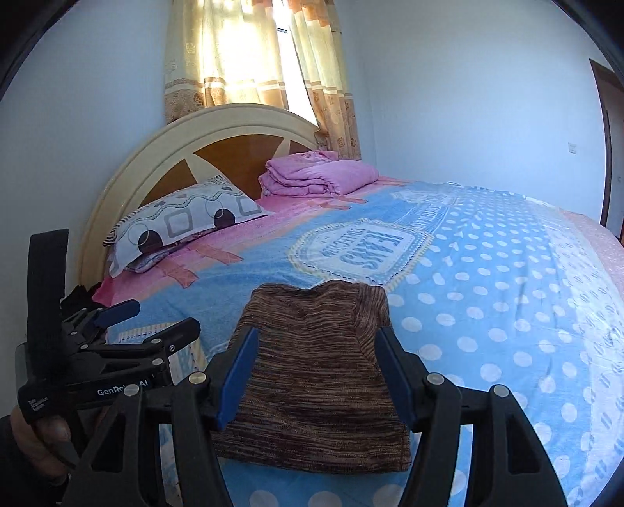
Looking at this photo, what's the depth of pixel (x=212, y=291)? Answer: 0.429 m or so.
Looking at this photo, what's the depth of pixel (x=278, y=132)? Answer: 1.195 m or so.
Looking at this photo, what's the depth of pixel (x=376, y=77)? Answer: 1.772 m or so.
